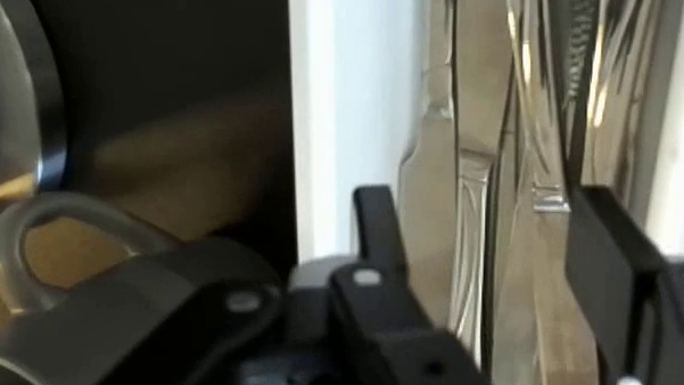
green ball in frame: 0
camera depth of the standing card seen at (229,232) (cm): Standing card not visible
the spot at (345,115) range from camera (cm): 23.4
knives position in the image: (566,335)
